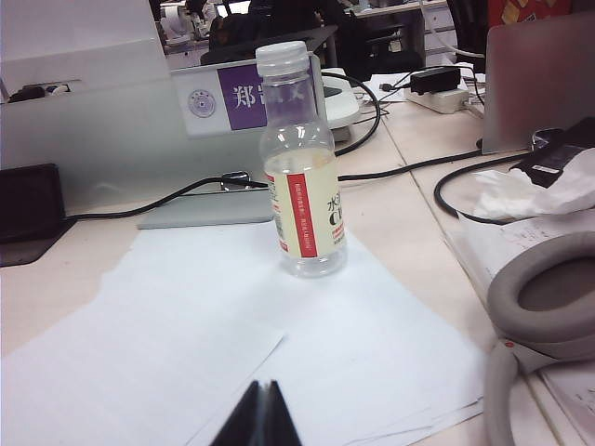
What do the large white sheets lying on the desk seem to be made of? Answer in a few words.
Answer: They seem to be paper.
Can you tell how far the spot at pixel [66, 424] is from the camera? (in cm) Answer in a sentence.
Answer: I'd say 29.1 cm.
Quick one: depth of the bottle at [299, 167]? (in cm) Answer in a sentence.
Answer: It's about 34.5 cm away.
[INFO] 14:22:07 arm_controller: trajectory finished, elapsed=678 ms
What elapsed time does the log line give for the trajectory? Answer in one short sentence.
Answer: The elapsed time was 678 ms.
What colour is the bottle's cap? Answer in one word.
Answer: White
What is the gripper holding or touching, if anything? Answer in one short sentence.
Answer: The gripper does not appear to be holding anything.
How much extra distance from the camera does the spot at pixel [150, 39] have compared with the spot at pixel [212, 270]? (in cm) Answer in a sentence.
Answer: It's 21.3 cm deeper.
